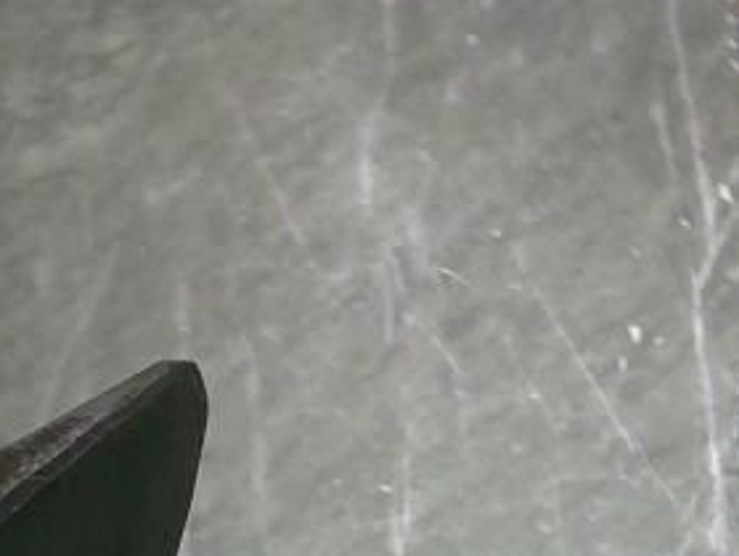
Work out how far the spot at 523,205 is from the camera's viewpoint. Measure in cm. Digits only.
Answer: 43.4
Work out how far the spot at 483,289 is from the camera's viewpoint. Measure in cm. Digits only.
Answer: 43.8
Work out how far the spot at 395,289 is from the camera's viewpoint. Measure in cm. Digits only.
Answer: 45.2
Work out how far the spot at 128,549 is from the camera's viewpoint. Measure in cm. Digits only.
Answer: 12.5
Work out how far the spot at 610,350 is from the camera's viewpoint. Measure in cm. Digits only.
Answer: 41.9
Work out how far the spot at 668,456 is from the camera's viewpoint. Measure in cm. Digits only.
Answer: 41.0
